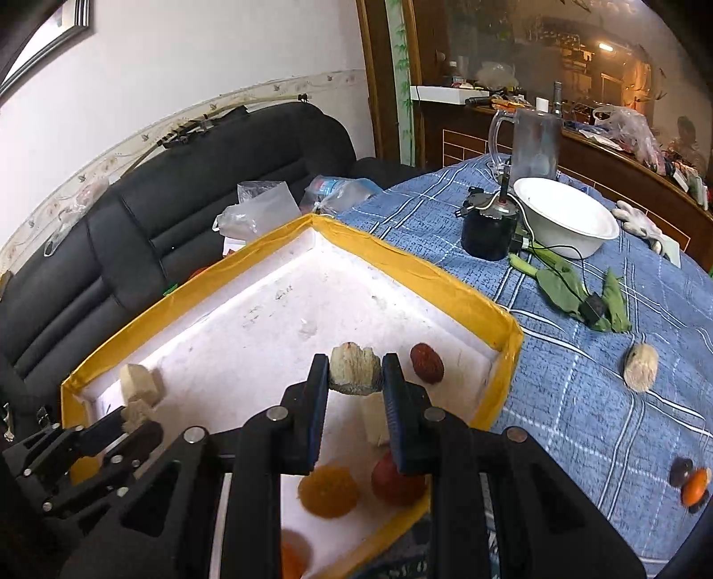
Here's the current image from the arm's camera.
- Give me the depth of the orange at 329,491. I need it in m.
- approx. 0.111 m
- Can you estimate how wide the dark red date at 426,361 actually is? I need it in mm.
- approx. 20 mm
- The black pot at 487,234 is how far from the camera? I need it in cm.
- approx. 24.3 cm
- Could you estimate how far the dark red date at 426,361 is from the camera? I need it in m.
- approx. 0.175 m
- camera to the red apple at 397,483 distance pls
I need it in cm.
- approx. 11.5 cm
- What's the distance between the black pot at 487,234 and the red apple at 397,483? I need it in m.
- approx. 0.230 m
